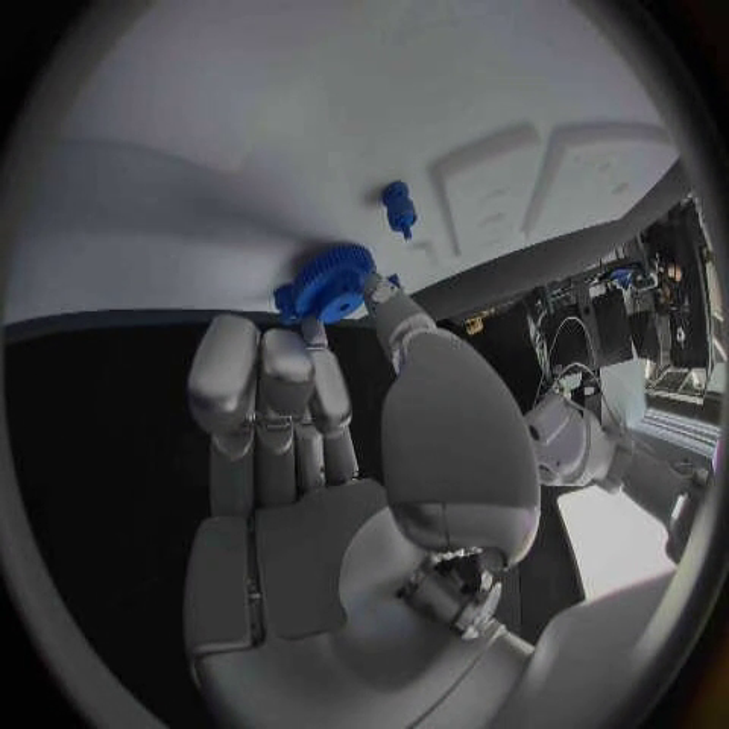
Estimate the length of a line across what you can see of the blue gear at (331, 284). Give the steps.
Real size ≈ 7.4 cm
Edge pixels: (282, 320), (371, 257)
Size in the image = √((371 - 282)² + (320 - 257)²) = 109 px
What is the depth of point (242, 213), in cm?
7.0
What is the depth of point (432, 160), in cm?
6.8
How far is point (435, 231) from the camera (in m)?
0.126
